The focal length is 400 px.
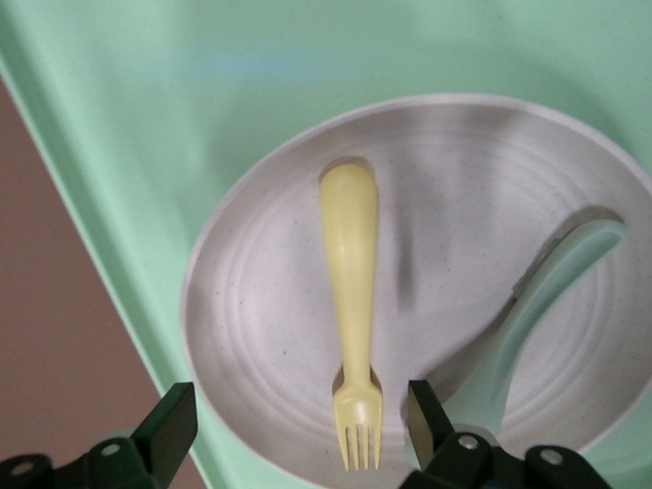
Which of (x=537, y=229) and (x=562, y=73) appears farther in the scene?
(x=537, y=229)

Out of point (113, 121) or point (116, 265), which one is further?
point (116, 265)

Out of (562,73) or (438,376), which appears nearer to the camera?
(562,73)

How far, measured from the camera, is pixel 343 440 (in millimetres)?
201

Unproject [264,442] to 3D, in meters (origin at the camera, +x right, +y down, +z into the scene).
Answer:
(-0.032, 0.097, 0.194)

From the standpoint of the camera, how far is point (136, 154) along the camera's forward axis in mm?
157

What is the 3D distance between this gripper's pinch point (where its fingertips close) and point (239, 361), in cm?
4.3

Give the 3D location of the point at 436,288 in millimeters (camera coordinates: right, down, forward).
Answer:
(48, 19, 175)

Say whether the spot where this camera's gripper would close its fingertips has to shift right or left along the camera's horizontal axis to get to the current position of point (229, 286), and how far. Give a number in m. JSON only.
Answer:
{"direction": "left", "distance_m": 0.033}

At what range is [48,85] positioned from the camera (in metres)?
0.147

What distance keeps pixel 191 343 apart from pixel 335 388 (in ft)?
0.248

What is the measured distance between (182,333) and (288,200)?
6.9 cm

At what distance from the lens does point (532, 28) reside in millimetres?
134

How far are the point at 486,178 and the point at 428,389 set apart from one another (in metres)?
0.084

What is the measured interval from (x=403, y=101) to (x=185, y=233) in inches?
4.16

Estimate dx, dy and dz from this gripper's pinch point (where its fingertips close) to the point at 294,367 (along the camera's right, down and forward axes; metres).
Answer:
(-0.006, 0.000, 0.031)

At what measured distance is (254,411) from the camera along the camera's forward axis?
195mm

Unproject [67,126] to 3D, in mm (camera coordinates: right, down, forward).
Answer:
(-102, -47, 153)

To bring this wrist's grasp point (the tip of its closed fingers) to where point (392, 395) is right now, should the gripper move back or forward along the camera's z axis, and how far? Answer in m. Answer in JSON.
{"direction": "forward", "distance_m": 0.037}

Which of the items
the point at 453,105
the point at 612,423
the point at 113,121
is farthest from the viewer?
the point at 612,423

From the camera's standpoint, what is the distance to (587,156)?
0.453ft

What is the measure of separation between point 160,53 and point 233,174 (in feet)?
0.164

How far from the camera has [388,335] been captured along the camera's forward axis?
185 millimetres

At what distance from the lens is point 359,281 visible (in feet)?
0.530

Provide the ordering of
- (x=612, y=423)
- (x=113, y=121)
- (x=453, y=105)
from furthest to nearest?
(x=612, y=423) > (x=113, y=121) > (x=453, y=105)

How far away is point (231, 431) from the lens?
0.602ft

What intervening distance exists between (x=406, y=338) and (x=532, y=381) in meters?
0.067
